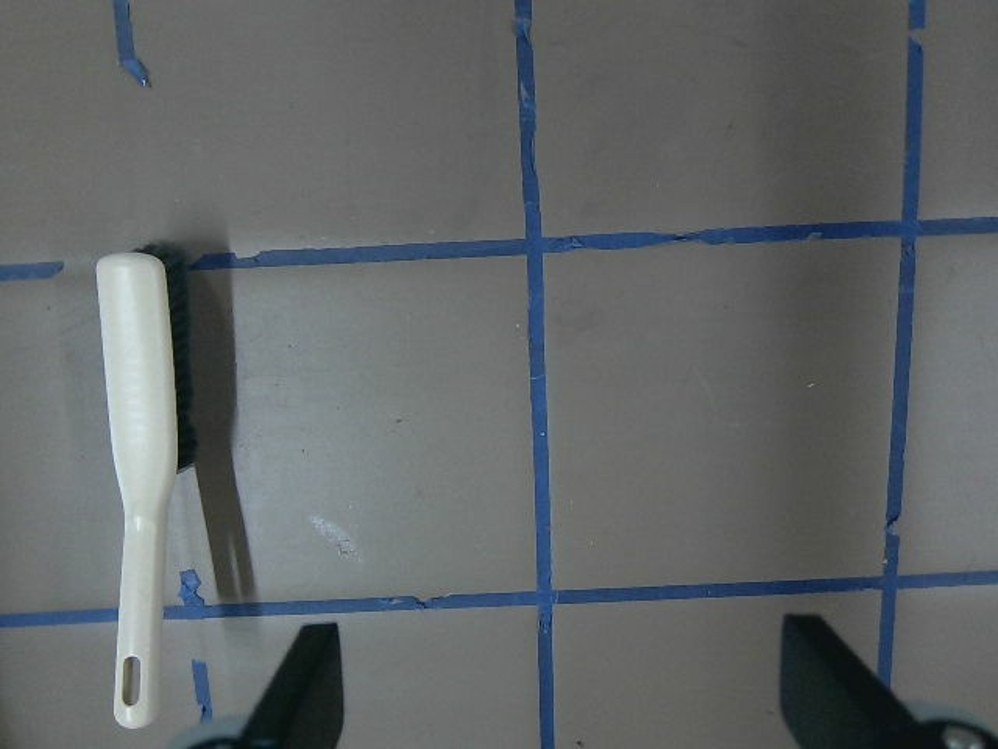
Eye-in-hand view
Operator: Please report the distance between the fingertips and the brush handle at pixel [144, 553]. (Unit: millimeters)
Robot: 349 millimeters.
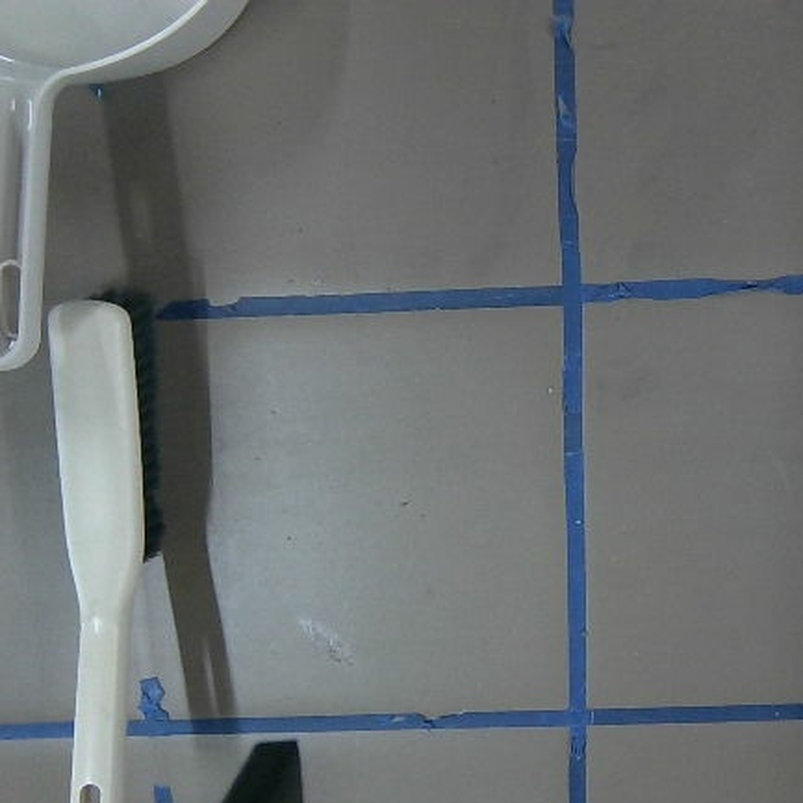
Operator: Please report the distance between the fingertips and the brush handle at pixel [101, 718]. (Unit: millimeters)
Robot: 338 millimeters.
